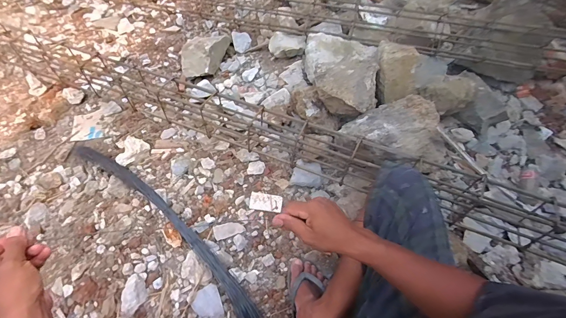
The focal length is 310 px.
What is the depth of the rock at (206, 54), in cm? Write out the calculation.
Endpoints: (180, 52), (225, 52)
Physical span ≈ 18.8 cm
Span in the image = 225 − 180 = 45 px
Depth = focal length × physical span ÷ span in the image = 310 × 18.8 ÷ 45 = 129.5 cm
